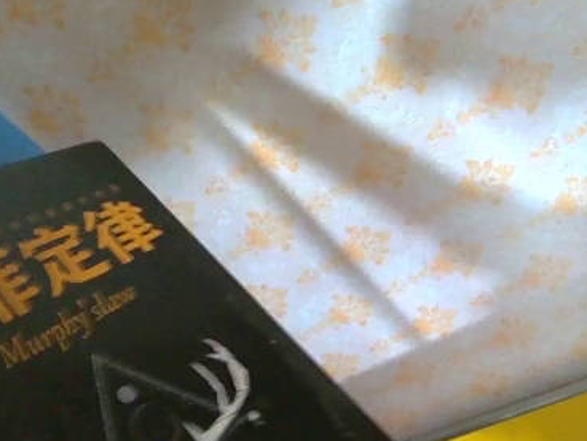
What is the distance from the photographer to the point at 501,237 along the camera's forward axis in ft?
2.046

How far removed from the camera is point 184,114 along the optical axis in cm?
52.3

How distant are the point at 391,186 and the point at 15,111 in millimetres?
332

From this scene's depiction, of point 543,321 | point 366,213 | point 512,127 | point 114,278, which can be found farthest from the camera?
point 543,321

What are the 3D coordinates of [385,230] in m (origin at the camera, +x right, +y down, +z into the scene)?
(0.087, 0.011, 0.613)

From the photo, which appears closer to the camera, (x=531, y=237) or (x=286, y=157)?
(x=286, y=157)

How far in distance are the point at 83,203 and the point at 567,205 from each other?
490 millimetres

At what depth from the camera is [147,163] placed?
55.1 centimetres

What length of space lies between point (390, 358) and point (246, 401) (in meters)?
0.557

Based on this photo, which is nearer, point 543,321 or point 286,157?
point 286,157

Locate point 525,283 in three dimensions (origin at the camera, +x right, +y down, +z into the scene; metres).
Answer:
(0.238, 0.066, 0.664)

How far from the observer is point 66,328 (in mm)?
197

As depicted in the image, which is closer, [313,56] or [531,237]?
[313,56]

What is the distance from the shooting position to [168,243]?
0.805 feet

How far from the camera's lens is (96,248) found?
226mm

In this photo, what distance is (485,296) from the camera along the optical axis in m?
0.675

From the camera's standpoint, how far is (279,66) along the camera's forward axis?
50.1cm

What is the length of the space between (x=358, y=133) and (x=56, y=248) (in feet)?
1.190

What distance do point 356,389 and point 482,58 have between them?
0.436 meters

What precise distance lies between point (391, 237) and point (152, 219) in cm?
39.8

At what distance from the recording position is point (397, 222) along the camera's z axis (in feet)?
1.993

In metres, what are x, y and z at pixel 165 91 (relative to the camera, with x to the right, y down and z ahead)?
(-0.104, -0.104, 0.509)

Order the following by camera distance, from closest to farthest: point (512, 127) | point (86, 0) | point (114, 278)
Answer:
point (114, 278), point (86, 0), point (512, 127)
